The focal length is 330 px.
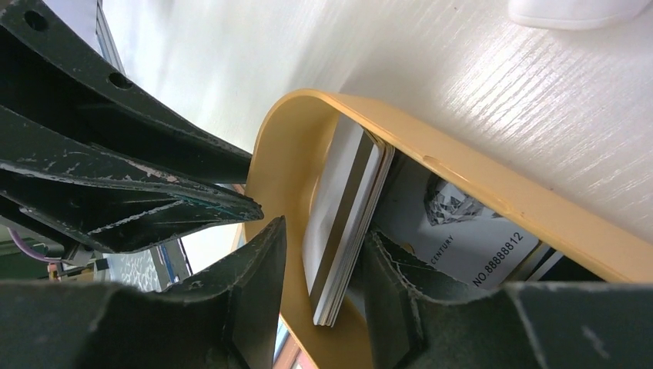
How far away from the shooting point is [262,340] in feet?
0.296

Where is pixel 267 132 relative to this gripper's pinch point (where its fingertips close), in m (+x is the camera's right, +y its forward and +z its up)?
(-0.025, 0.003, 0.041)

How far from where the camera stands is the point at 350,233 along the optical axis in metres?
0.133

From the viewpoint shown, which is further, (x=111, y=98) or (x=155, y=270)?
(x=155, y=270)

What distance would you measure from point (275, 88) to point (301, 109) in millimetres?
75

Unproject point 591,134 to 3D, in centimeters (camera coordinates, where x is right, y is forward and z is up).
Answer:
(7.8, 9.6, 1.5)

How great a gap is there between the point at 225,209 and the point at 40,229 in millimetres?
84

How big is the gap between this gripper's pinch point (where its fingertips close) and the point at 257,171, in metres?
0.041

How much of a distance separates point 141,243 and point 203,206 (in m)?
0.047

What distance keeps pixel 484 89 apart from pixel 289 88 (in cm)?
12.0

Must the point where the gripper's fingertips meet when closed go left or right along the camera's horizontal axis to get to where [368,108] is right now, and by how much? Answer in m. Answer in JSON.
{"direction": "right", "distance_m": 0.018}

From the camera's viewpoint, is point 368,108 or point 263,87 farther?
point 263,87

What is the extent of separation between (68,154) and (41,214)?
3.2 centimetres

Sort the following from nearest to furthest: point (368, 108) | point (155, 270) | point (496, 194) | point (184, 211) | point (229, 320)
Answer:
point (229, 320) < point (496, 194) < point (368, 108) < point (184, 211) < point (155, 270)

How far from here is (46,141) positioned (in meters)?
0.121

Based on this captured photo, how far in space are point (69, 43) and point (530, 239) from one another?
0.188 meters

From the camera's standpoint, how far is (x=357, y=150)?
0.430 feet

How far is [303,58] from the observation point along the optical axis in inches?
7.49

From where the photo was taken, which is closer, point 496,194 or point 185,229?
point 496,194

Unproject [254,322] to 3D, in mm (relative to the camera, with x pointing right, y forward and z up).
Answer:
(-17, 81, -34)

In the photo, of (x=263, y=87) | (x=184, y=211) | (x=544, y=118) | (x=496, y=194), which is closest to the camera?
(x=496, y=194)

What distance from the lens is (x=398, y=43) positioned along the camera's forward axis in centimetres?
14.3

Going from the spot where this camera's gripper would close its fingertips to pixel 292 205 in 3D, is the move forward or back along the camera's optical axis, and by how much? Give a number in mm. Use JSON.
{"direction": "forward", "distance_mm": 33}

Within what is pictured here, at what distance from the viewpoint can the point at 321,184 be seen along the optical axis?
160 millimetres

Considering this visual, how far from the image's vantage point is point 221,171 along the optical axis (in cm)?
17.3

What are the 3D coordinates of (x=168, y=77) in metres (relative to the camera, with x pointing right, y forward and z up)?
(-0.174, 0.368, 0.121)

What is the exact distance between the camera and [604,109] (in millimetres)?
93
